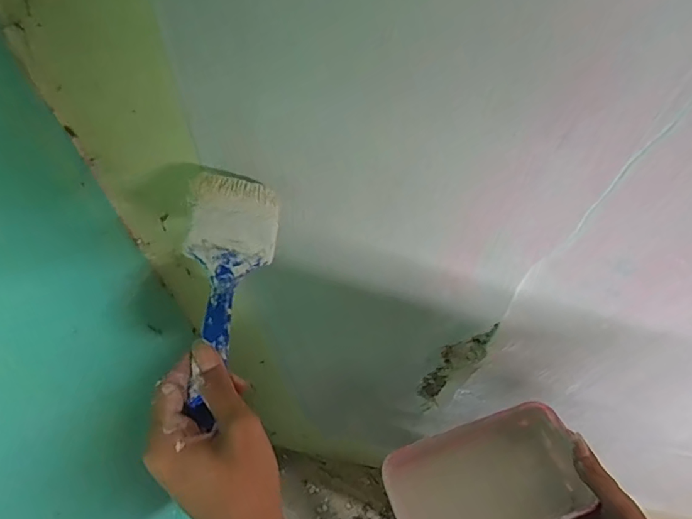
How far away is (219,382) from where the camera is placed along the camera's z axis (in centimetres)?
31.7

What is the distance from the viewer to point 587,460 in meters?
0.433

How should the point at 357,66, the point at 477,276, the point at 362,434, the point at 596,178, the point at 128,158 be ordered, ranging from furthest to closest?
the point at 362,434
the point at 477,276
the point at 128,158
the point at 357,66
the point at 596,178

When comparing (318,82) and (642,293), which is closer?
(318,82)

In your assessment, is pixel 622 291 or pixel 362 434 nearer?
pixel 622 291

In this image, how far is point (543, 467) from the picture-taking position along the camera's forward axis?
51.6 cm

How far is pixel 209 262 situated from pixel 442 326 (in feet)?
0.942

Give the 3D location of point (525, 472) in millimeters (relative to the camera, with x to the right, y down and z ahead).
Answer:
(196, 233, 522)

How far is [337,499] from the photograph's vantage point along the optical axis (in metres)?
1.366

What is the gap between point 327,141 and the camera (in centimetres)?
37.5

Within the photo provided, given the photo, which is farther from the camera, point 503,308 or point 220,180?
point 503,308

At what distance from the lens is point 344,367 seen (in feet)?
2.731

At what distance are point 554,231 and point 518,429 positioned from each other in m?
0.268

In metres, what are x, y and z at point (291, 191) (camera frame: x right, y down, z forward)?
(-0.045, -0.056, 0.397)

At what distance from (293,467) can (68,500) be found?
86.1 centimetres

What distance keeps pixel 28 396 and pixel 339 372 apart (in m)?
0.469

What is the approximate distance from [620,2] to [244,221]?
0.256 metres

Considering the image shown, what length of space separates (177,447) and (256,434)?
47mm

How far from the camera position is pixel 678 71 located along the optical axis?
236mm

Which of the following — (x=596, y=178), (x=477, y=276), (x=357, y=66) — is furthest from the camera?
(x=477, y=276)

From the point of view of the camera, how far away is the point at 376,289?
0.452 meters

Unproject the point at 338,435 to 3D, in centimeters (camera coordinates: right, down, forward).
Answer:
(-1.9, 44.5, 121.7)

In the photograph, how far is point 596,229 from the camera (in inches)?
13.62
